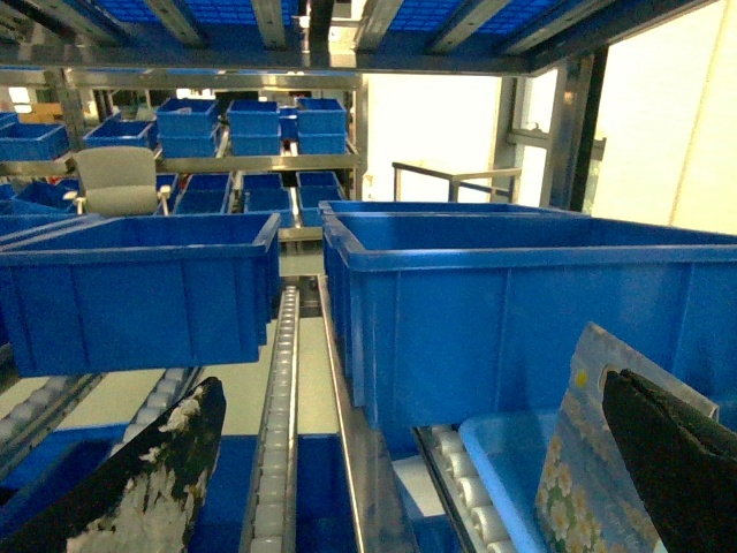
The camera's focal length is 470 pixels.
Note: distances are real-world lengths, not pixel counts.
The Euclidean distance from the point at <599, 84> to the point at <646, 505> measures 36.7 inches.
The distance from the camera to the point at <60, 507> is 2.5 inches.
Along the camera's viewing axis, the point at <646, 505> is 3.5 inches out.
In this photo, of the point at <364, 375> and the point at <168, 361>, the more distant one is the point at <168, 361>.
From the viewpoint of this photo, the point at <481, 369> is 16.9 inches away.
